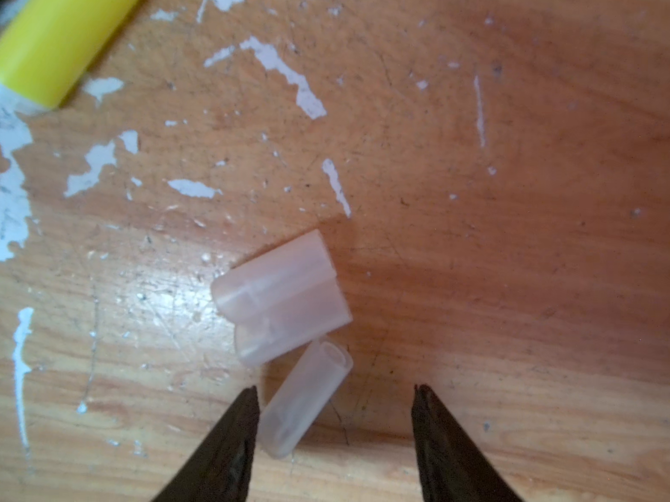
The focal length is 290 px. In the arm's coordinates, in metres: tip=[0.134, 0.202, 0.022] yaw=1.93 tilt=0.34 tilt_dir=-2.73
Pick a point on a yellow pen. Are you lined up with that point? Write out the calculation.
Yellow pen: at (45, 50)
Going straight down, the gripper lands at: (333, 401)
Error right in the picture ≈ -0.076 m
Error up in the picture ≈ 0.099 m
Picture right, in the arm's axes = (cos(yaw), sin(yaw)) = (cos(1.93), sin(1.93)) = (-0.352, 0.936)
Picture up, in the arm's axes = (-sin(yaw), cos(yaw)) = (-0.936, -0.352)
Move = error right × picture right + error up × picture up = -0.076 × (-0.352, 0.936) + 0.099 × (-0.936, -0.352) = (-0.066, -0.106) m
New position = tip + move = (0.134, 0.202) + (-0.066, -0.106) = (0.068, 0.096) m
Length of the move = √((-0.066)² + (-0.106)²) = 0.125 m
Lined up (within 0.02 m)? 0.125 ≥ 0.02, so no
